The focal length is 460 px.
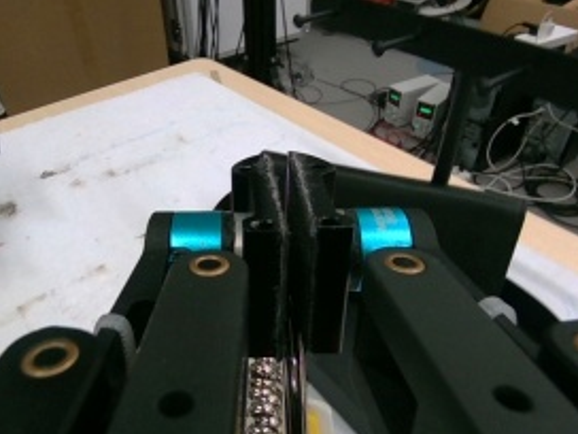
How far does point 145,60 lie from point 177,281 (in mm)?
2125

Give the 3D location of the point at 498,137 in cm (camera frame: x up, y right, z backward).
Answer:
(27.1, 70.3, -164.6)

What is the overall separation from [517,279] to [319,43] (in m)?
2.533

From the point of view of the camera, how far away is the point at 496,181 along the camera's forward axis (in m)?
1.661

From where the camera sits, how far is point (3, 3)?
1.557 metres

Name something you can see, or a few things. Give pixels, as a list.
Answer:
- bead chain [266,401]

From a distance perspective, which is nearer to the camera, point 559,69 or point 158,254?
point 158,254

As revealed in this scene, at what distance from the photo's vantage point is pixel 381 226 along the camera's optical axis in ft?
0.305

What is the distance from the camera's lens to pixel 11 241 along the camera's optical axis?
404 millimetres

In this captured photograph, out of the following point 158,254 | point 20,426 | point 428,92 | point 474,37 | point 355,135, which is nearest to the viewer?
point 20,426

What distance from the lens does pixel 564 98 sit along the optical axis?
24.4 cm

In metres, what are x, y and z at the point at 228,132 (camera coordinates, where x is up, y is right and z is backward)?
(0.103, -0.076, -0.564)

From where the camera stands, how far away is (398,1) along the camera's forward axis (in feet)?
8.927

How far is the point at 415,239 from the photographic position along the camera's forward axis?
0.092 meters

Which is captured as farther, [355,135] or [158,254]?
[355,135]

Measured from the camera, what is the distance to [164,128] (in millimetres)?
573

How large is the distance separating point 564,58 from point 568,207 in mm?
1501

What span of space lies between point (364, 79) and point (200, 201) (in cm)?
198.6
